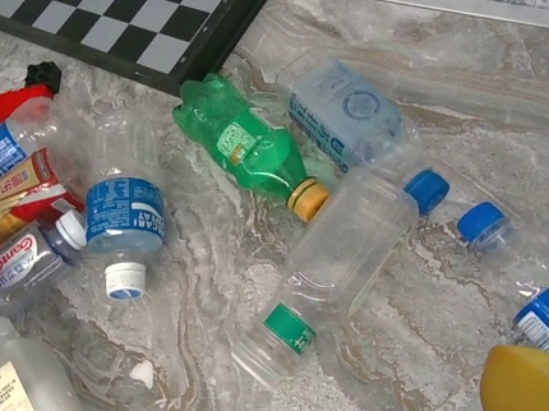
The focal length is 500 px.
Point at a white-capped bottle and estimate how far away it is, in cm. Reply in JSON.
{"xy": [125, 201], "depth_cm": 39.3}
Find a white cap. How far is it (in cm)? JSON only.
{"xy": [123, 277], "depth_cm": 38.0}
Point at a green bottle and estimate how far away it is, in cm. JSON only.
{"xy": [259, 152], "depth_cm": 38.7}
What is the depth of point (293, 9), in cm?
52.1
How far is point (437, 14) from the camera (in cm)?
47.2
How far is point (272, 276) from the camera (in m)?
0.399
